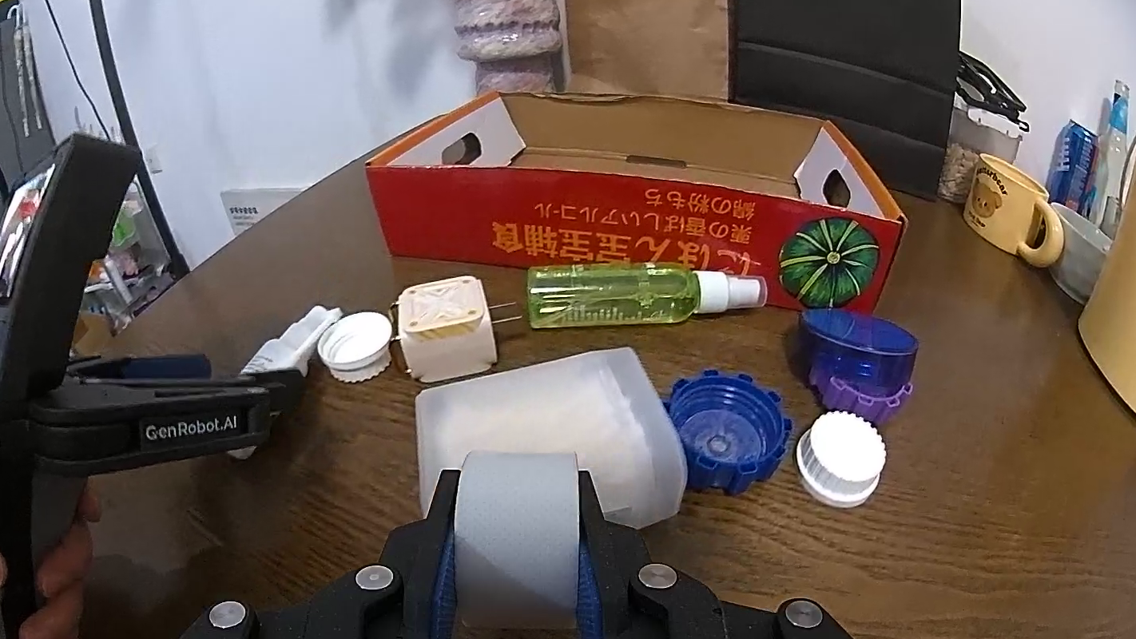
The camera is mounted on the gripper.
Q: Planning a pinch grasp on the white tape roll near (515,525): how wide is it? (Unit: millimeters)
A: Approximately 24 millimeters
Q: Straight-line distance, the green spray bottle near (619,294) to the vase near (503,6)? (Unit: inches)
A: Approximately 17.0 inches
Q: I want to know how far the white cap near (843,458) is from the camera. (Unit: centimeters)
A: Approximately 15.8 centimeters
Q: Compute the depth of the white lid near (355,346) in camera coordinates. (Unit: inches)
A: Approximately 9.4 inches
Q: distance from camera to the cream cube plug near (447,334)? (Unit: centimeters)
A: Approximately 22.0 centimeters
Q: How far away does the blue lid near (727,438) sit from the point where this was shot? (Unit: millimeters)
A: Approximately 178 millimeters
